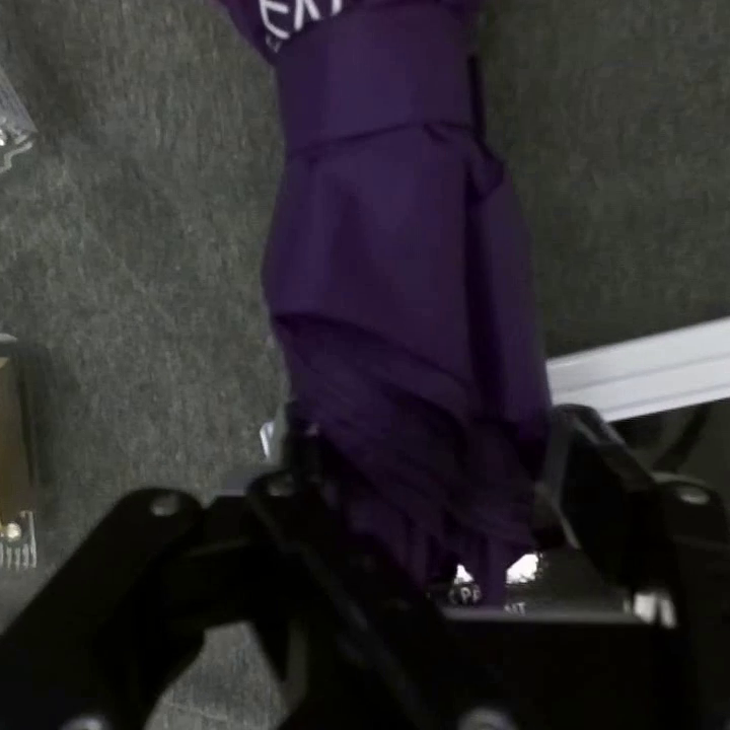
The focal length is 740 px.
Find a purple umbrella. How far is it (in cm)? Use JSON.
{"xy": [395, 267], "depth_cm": 15.0}
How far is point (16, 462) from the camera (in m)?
0.241
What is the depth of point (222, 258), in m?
0.233
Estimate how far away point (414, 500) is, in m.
0.155
